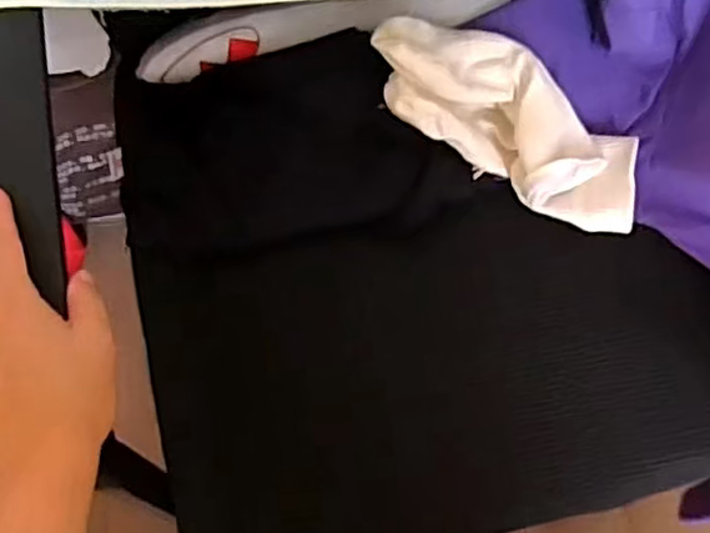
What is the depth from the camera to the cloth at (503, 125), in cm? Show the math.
Edge pixels: (373, 31), (634, 214)
Actual size across the view ≈ 23.9 cm
Size in pixels = √((634 − 373)² + (214 − 31)²) = 319 px
Focal length ≈ 750 px
Depth = focal length × actual size / size in pixels = 750 × 23.9 / 319 = 56.2 cm
